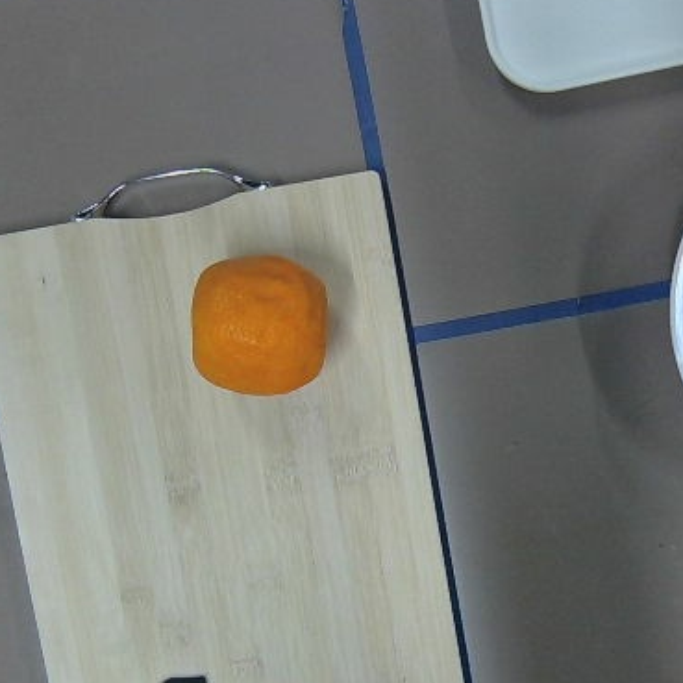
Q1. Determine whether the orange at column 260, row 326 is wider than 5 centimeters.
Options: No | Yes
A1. Yes

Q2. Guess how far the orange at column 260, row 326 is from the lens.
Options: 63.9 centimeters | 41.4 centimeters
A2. 41.4 centimeters

